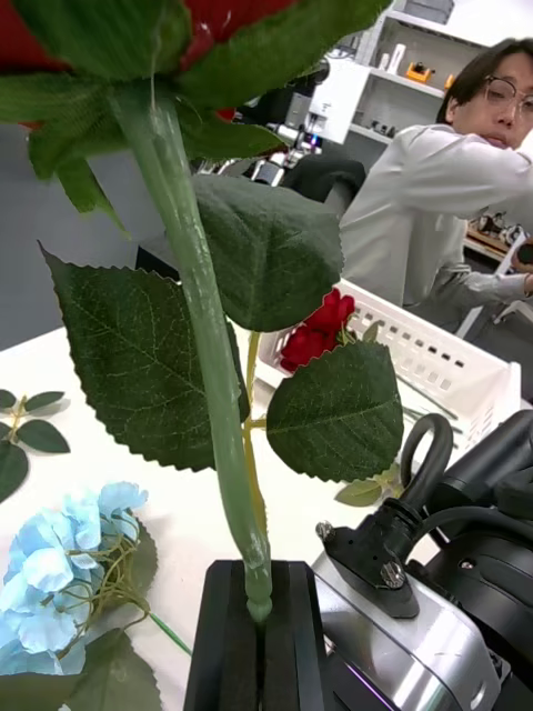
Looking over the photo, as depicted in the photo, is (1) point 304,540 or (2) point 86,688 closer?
(2) point 86,688

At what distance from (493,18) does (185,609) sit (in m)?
5.961

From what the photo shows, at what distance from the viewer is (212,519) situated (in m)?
0.447

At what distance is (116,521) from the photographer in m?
0.360

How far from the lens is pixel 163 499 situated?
0.448 m

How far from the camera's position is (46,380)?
533mm

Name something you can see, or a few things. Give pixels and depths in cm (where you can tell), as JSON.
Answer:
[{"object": "seated person", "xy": [443, 222]}, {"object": "green stem", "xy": [210, 367]}, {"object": "red rose", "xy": [323, 329], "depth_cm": 67.7}]

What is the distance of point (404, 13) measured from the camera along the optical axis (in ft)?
15.337

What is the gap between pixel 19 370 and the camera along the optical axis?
1.750ft

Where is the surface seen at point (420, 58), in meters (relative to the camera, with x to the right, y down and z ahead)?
(1.750, -3.337, 4.825)

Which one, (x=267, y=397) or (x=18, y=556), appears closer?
(x=18, y=556)

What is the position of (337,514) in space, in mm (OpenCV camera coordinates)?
(84, 183, 499)

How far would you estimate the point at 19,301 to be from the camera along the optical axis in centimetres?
201.8

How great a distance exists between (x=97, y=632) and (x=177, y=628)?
6.2cm

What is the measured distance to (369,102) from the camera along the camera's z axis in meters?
5.193

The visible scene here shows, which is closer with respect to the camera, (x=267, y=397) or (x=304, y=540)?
(x=304, y=540)

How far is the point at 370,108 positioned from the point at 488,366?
17.958ft

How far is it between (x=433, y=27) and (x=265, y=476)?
5772 mm
